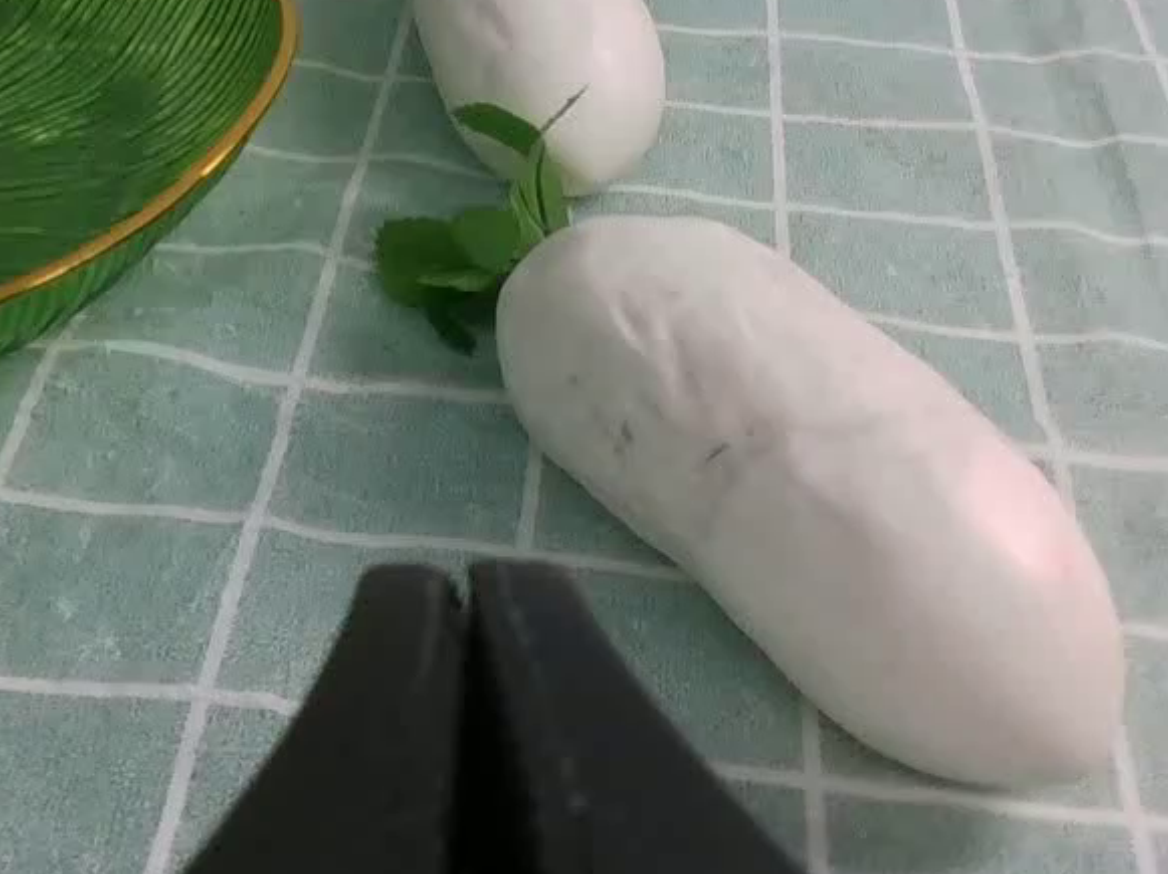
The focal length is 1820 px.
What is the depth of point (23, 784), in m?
0.281
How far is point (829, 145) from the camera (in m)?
0.448
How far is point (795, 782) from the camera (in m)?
0.285
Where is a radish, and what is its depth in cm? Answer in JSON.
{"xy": [738, 412], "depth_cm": 28.4}
